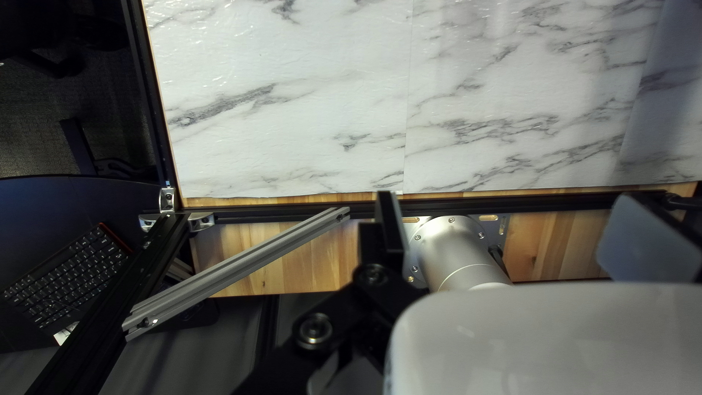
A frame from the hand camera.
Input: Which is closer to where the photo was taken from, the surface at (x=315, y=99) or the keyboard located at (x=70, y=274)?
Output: The surface at (x=315, y=99).
